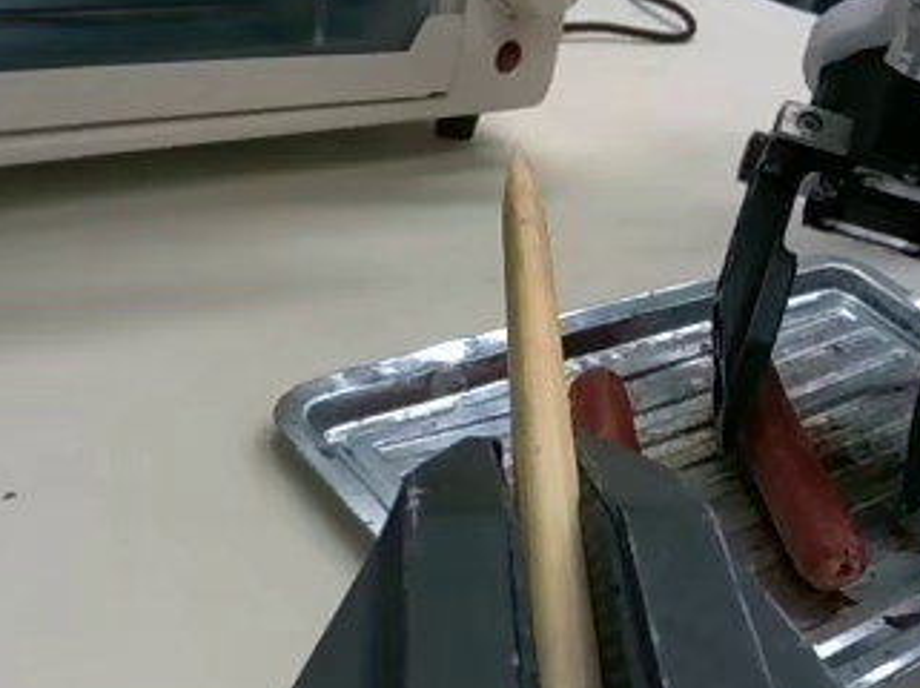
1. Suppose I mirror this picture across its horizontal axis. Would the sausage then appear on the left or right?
right
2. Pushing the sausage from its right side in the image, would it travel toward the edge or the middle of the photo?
the middle
